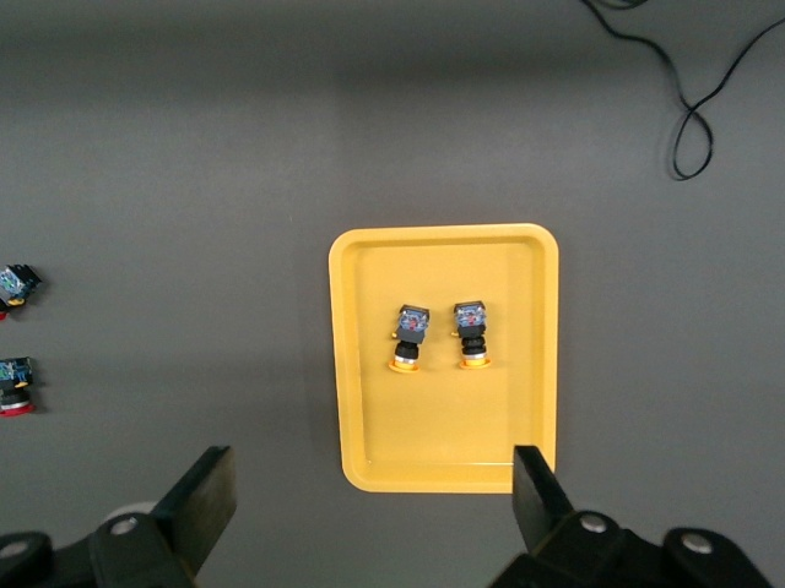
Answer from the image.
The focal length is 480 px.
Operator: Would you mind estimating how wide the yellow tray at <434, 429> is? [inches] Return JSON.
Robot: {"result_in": 10.4}
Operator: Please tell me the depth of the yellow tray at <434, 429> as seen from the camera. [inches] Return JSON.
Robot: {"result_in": 24.1}
